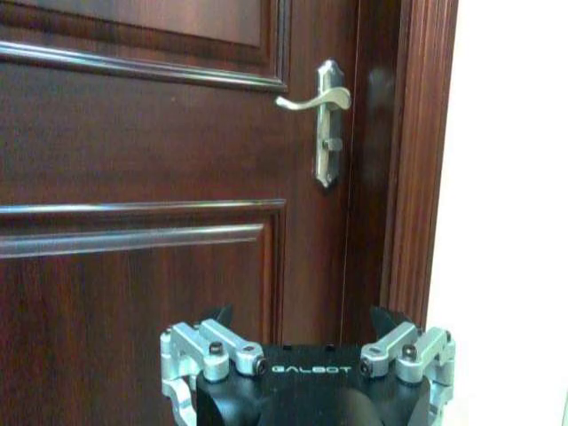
Please tell me the depth of the spot at (347, 270) as seen from the camera. In inches, please.
20.8
Depth-wise, the spot at (249, 79) or the spot at (459, 248): which comes first?
spot at (249, 79)
Measure how far the spot at (122, 85) and the spot at (202, 309) are from each other. In inches, please.
10.5
What's the as-the-crow-flies distance from the spot at (374, 352) to the spot at (249, 79) (inches)?
14.6
Straight-line distance, the spot at (472, 149) to the spot at (459, 248) (inches)?
5.1
depth check: the spot at (122, 85) beyond the spot at (374, 352)?
yes
what is distance of the spot at (202, 309) to the camera
In inches, please.
18.1
Taking 12 inches as the threshold, is the spot at (472, 149) beyond it from the camera?
yes
